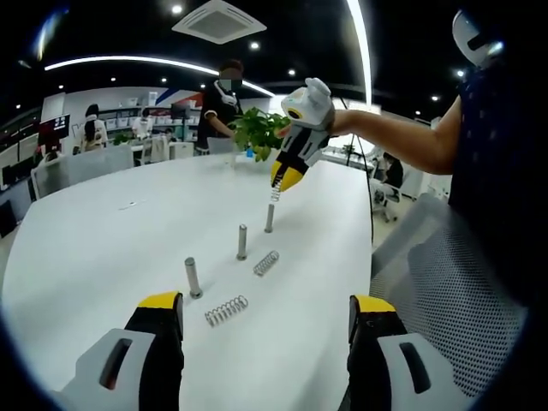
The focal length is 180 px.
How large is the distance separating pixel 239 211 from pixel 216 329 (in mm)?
314

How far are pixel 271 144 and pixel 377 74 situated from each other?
13.401ft

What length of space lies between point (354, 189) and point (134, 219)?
0.890m

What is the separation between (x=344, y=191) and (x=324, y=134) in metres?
0.544

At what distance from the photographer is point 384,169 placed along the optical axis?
304.7 centimetres

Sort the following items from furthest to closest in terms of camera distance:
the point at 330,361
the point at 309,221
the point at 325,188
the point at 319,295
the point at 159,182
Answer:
the point at 325,188 → the point at 159,182 → the point at 309,221 → the point at 319,295 → the point at 330,361

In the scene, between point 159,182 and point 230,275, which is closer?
point 230,275

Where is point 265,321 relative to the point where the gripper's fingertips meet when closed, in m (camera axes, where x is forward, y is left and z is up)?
(0.063, 0.010, -0.066)

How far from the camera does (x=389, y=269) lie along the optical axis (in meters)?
0.263

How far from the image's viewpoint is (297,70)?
3.425 metres

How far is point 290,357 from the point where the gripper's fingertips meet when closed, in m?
0.092

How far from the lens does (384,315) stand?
7.2 cm

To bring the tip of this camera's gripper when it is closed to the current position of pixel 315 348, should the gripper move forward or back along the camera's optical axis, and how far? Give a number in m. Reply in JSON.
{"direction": "forward", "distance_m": 0.032}

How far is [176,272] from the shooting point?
0.225 metres

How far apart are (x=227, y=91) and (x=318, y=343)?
1.545m

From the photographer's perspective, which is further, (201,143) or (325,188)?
(201,143)

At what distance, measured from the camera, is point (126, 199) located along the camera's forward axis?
0.426m

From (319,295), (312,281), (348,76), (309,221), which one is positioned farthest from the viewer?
(348,76)

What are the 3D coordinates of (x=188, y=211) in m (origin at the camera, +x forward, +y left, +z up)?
(0.405, 0.197, 0.000)

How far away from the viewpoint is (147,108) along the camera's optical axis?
3279mm

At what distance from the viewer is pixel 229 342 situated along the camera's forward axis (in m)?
0.147

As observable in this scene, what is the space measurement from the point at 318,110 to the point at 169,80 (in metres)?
5.374

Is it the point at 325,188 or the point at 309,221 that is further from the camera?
the point at 325,188

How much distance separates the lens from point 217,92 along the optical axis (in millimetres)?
1161

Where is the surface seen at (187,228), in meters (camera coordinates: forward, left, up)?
(0.340, 0.170, -0.033)

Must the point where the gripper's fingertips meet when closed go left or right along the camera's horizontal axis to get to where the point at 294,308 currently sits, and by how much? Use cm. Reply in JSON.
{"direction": "right", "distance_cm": 2.6}

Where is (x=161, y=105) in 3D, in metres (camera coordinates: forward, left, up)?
(3.551, 2.905, 2.822)
